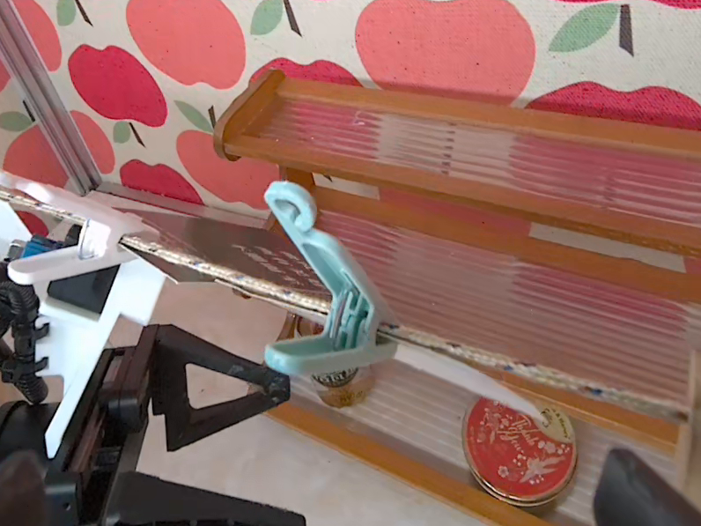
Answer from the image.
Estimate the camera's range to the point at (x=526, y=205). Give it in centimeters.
About 41.3 cm from the camera.
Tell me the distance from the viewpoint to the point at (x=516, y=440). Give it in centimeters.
Approximately 57.8 cm.
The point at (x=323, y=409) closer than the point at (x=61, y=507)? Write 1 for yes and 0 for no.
0
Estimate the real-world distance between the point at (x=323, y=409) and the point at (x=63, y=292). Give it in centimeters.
~45.2 cm
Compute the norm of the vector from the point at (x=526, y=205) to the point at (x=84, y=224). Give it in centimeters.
My estimate is 28.6 cm.
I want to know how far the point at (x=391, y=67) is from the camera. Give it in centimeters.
63.0 cm.
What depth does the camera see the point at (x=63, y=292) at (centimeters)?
The depth is 24.6 cm.
